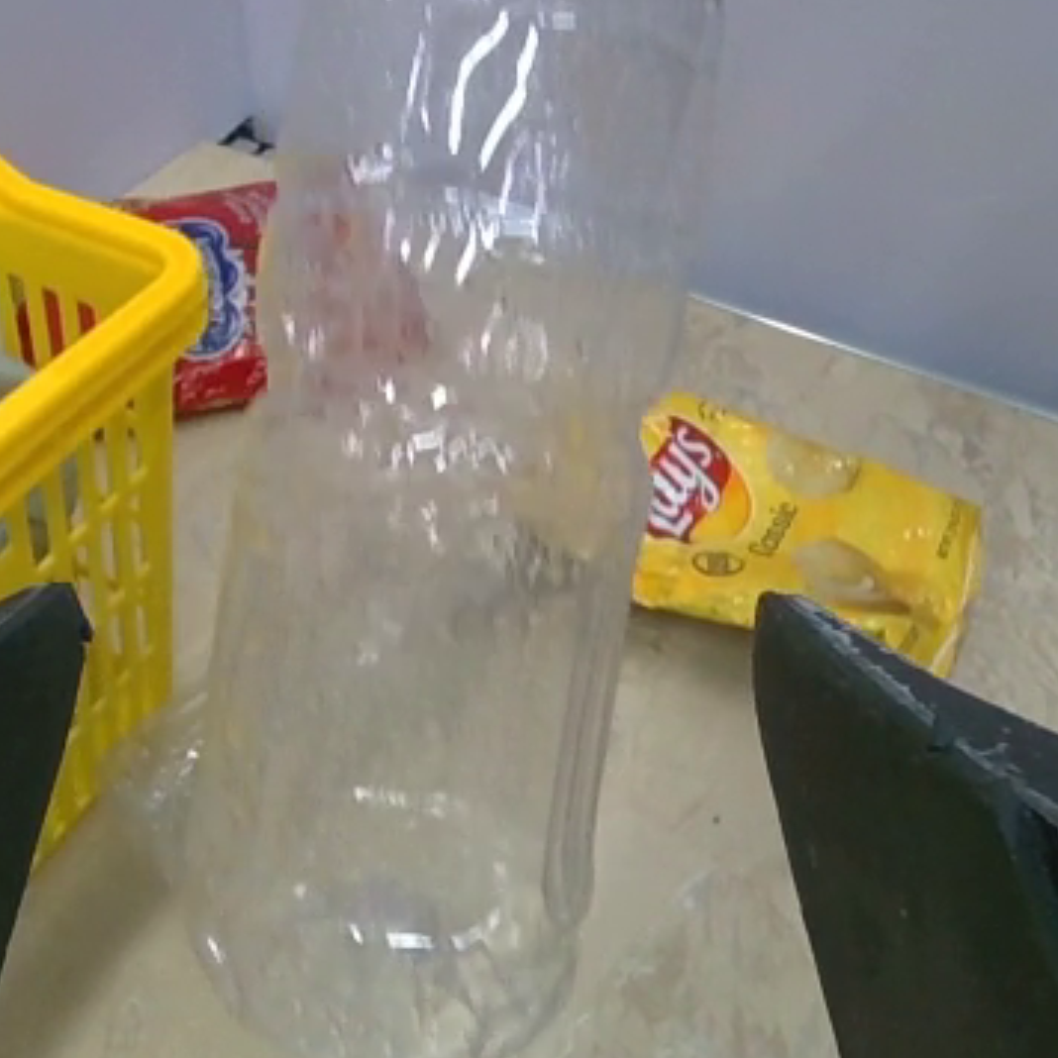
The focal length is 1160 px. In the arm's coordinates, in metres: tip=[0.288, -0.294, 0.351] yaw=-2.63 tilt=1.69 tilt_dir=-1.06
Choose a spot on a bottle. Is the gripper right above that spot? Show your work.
Bottle: at (474, 280)
Going straight down, the gripper lands at: (416, 761)
Gap right in the image ≈ 0.007 m
Gap up in the image ≈ 0.033 m
Image right, in the arm's axes = (cos(yaw), sin(yaw)) = (cos(-2.63), sin(-2.63)) = (-0.872, -0.490)
Image up, in the arm's axes = (-sin(yaw), cos(yaw)) = (0.490, -0.872)
Move = gap right × image right + gap up × image up = 0.007 × (-0.872, -0.490) + 0.033 × (0.490, -0.872) = (0.010, -0.032) m
Target = tip + move = (0.288, -0.294) + (0.010, -0.032) = (0.298, -0.326) m
Length of the move = √(0.010² + (-0.032)²) = 0.034 m
Lined up (within 0.02 m)? 0.034 ≥ 0.02, so no
